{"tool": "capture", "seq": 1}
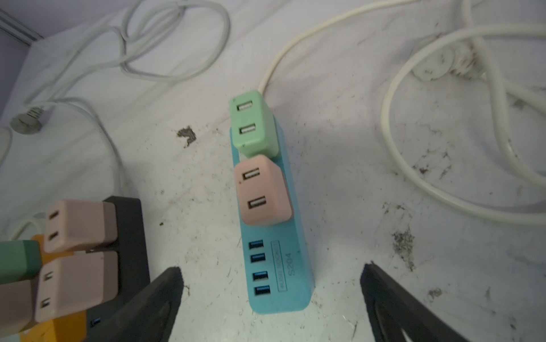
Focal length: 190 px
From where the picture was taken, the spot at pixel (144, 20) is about 33.9 cm away.
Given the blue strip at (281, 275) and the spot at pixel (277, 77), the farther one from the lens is the spot at pixel (277, 77).
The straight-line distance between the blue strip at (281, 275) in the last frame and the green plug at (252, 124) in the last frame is 10.9 cm.
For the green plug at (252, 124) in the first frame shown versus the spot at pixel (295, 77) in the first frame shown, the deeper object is the spot at pixel (295, 77) in the first frame shown.
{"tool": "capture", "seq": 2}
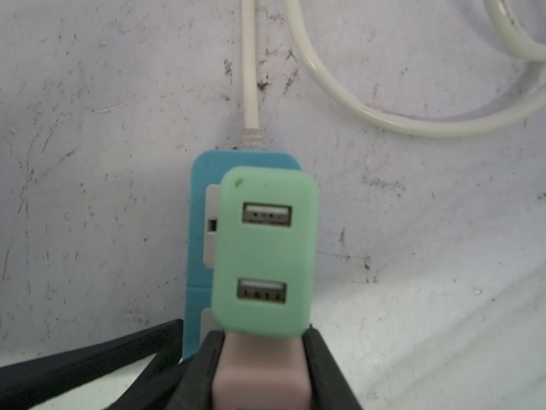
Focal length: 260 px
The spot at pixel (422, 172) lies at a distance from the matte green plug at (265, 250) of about 11.1 cm.
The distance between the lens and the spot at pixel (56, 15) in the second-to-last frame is 44.9 cm.
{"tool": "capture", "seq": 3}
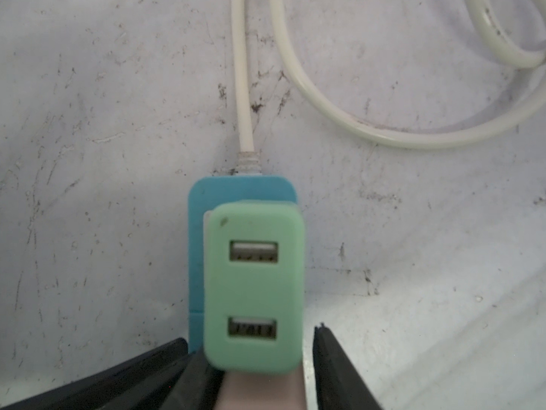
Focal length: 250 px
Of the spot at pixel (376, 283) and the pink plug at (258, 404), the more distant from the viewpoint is the spot at pixel (376, 283).
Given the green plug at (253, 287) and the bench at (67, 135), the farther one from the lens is the bench.
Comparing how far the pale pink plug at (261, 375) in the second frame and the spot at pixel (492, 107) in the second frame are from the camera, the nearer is the pale pink plug at (261, 375) in the second frame.
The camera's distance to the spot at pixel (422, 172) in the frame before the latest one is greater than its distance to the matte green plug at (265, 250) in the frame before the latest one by 7.3 cm.
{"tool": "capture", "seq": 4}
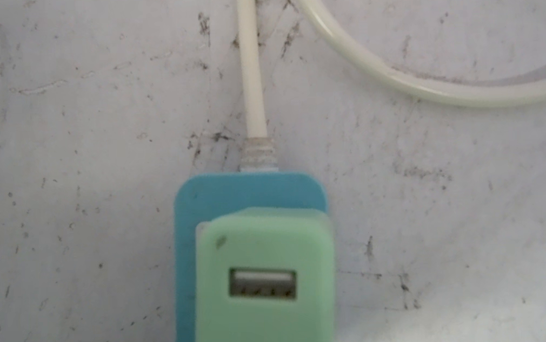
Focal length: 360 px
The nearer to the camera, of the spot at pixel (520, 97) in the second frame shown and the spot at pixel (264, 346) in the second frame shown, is the spot at pixel (264, 346) in the second frame shown.
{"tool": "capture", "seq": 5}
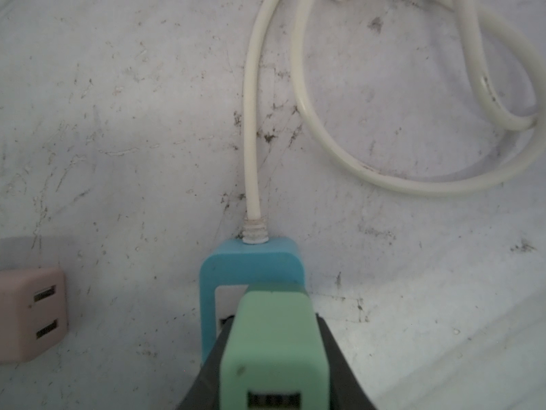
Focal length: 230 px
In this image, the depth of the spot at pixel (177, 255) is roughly 13.7 cm.
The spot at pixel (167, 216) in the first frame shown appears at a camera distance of 22.9 cm.
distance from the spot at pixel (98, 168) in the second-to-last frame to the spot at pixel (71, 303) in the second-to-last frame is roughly 5.3 cm
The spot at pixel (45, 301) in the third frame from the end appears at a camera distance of 14.9 cm.
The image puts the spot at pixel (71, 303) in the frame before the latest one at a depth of 14.6 cm.
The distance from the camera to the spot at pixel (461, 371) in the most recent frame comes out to 13.4 cm.
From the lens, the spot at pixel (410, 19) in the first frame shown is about 20.2 cm away.
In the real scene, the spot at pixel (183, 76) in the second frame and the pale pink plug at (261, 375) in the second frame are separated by 13.7 cm, point to point.
